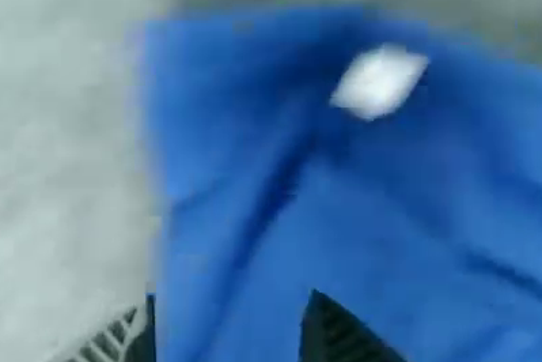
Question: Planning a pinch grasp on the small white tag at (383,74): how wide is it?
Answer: Just about 21 millimetres.

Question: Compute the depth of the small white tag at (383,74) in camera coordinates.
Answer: Estimated at 190 millimetres.

